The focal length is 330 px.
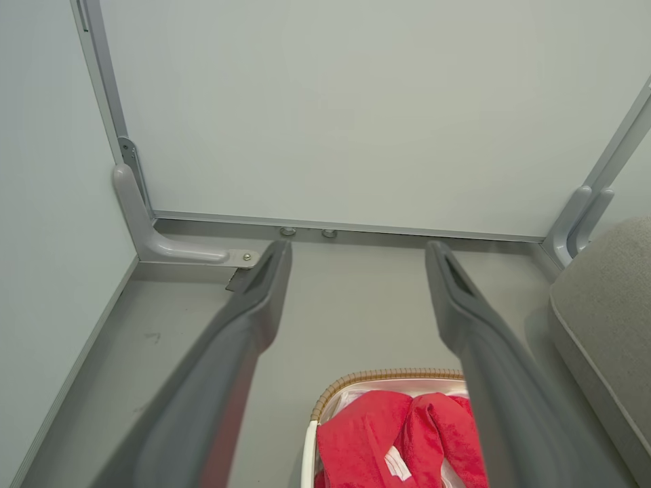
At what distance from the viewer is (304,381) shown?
551mm

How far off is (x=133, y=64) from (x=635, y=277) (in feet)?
2.699

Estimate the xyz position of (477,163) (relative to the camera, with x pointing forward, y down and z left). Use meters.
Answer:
(0.664, -0.170, -0.319)

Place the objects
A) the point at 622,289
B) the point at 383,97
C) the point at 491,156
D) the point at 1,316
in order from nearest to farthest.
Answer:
the point at 1,316, the point at 622,289, the point at 383,97, the point at 491,156

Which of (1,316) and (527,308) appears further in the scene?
(527,308)

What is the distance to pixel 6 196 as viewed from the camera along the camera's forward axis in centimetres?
31.6

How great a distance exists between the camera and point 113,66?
52.3 centimetres

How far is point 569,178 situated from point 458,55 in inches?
15.98

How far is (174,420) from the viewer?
58 mm

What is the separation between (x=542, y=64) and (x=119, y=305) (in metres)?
0.881

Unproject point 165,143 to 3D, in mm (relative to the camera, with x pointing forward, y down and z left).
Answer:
(612, -185, 290)

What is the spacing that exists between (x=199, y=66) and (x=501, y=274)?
78.4cm

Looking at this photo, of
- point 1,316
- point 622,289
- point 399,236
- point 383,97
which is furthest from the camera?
point 399,236

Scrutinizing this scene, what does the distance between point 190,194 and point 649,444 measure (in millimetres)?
847

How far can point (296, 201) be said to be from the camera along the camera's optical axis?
27.92 inches

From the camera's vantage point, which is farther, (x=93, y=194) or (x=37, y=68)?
(x=93, y=194)

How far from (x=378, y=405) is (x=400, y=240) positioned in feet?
1.755

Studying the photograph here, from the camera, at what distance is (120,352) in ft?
1.831

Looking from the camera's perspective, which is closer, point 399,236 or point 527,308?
point 527,308

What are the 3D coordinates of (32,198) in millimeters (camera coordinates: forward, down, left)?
(349, -48, 304)

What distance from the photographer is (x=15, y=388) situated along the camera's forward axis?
0.345m

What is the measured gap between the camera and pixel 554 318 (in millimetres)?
572

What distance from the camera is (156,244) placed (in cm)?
59.4
